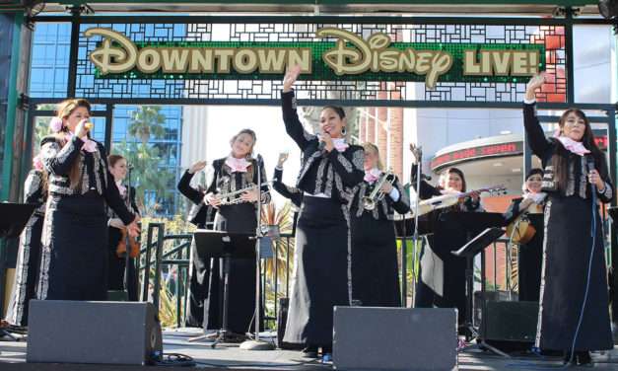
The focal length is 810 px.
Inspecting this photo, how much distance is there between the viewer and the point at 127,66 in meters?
8.77

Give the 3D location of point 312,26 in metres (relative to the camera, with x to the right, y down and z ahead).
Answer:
(0.04, -1.74, 8.81)

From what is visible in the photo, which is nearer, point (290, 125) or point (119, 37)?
point (290, 125)

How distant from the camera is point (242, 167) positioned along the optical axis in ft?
26.7

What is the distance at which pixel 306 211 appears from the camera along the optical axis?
639cm

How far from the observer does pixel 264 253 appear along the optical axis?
7367 millimetres

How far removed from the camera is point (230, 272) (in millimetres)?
8328

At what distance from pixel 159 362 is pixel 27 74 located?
465cm

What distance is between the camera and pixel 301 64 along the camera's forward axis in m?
8.72

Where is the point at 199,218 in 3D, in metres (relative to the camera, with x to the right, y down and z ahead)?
(-1.16, 0.35, 8.54)

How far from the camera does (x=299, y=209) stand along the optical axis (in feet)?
24.5

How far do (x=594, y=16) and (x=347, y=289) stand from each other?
461 centimetres

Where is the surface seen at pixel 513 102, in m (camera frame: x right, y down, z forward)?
(2.20, -0.90, 8.71)

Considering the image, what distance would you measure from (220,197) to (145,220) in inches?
725

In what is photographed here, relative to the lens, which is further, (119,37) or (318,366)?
(119,37)

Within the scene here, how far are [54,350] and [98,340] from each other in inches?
11.5

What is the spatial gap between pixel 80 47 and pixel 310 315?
4.52 m

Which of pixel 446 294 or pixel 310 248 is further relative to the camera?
pixel 446 294

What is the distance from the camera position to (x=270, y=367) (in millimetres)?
5512

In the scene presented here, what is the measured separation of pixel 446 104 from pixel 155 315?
14.1ft

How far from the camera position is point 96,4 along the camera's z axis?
8883 millimetres
